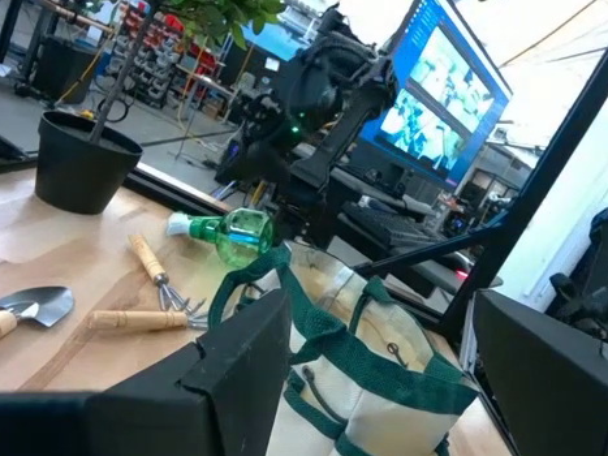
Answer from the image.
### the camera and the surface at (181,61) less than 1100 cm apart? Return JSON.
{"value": true}

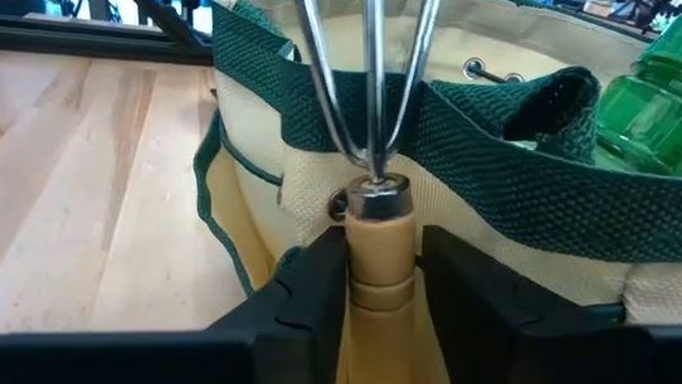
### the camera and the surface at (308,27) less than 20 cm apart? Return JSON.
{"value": true}

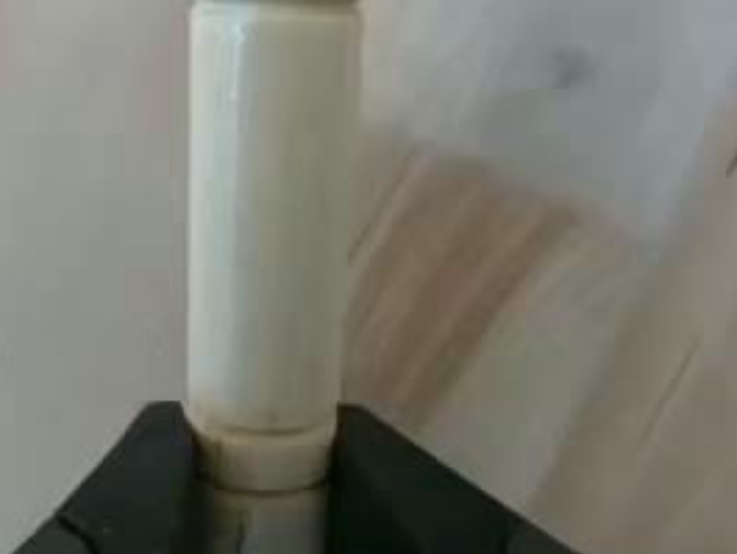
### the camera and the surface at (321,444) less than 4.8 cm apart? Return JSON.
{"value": false}

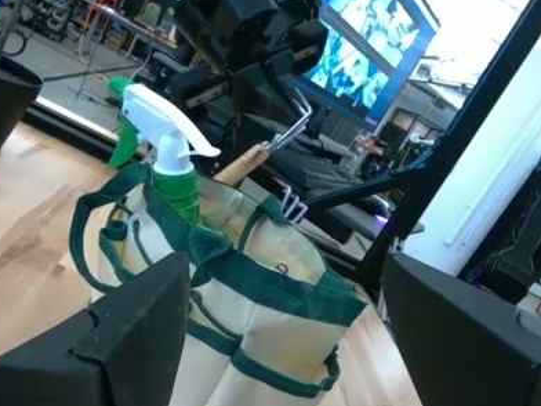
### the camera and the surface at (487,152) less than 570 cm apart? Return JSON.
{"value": true}

